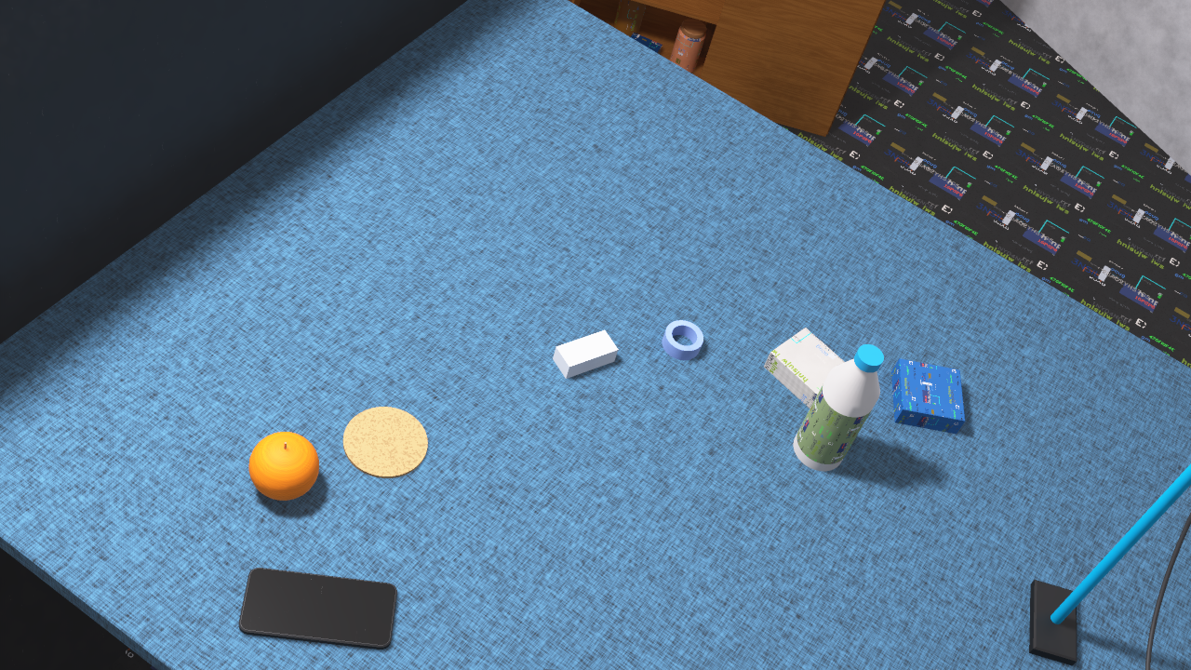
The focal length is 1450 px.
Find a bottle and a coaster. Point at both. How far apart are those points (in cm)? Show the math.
Bottle: pixel (839, 410), depth ≈ 163.0 cm
Coaster: pixel (385, 442), depth ≈ 162.0 cm
Offset across the image ≈ 51.1 cm
Depth offset = 163.0 − 162.0 = 1.0 cm
Distance = √(offset across the image² + depth offset²) = √(51.1² + 1.0²) = 51.1 cm
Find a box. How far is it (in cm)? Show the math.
Pixel: (802, 365)
Opposite edges: (784, 386), (823, 343)
Apparent size = √((823 − 784)² + (386 − 343)²) = 58 px
True size ≈ 7.6 cm
Distance = focal length × true size / apparent size = 1450 × 7.6 / 58 = 190.0 cm
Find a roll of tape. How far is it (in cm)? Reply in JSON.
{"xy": [686, 331], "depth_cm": 180.2}
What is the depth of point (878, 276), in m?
1.941
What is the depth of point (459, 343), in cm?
173.2
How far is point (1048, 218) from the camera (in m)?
3.525
